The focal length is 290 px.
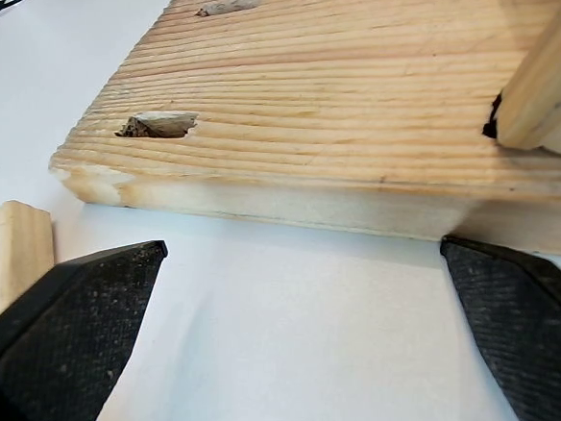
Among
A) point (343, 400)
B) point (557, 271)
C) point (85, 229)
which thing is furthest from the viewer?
point (85, 229)

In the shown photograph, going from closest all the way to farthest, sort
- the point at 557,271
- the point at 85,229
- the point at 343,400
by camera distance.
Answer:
the point at 557,271
the point at 343,400
the point at 85,229

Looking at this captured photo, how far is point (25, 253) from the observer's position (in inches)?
5.45

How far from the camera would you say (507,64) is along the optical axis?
91mm

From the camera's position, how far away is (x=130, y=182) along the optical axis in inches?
5.22

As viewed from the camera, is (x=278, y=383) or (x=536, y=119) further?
(x=278, y=383)

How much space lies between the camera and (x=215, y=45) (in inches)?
6.23

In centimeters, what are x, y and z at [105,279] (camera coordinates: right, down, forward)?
(-4.2, 1.6, 7.1)

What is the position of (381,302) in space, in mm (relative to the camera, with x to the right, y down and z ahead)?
(34, 31, 96)

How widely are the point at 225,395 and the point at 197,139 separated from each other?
0.313ft

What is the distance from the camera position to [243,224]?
130mm

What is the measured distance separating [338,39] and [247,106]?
4.8 cm

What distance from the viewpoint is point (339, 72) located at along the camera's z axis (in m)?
0.115

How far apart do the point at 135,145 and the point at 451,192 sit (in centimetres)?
12.5

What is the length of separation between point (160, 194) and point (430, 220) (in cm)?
11.1

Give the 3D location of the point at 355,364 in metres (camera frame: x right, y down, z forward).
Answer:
(0.024, 0.049, 0.088)

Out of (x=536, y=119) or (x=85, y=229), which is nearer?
(x=536, y=119)

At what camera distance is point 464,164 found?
0.078 meters

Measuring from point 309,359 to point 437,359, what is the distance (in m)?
0.039

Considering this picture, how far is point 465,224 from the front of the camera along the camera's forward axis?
0.281 feet

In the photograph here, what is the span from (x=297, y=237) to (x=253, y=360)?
4.8cm

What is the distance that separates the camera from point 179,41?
0.174 metres

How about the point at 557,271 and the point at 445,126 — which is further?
the point at 445,126
